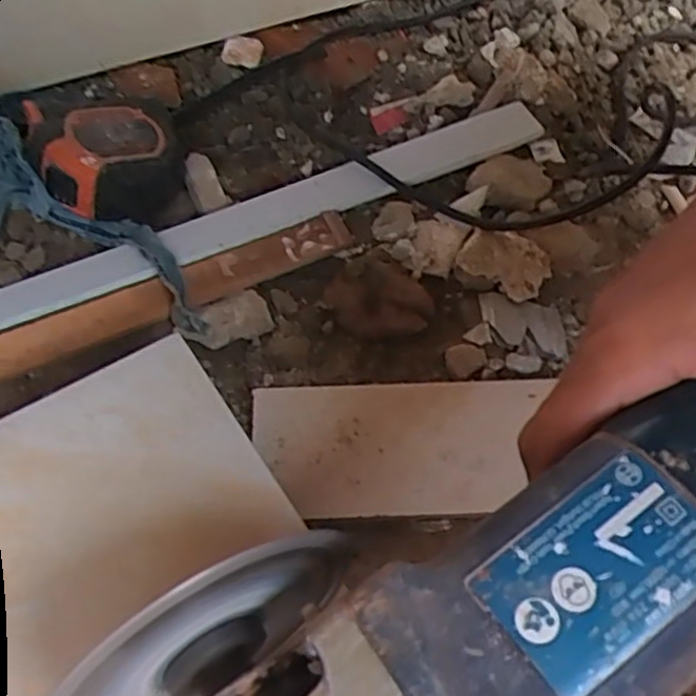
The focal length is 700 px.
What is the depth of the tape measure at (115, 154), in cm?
43.6
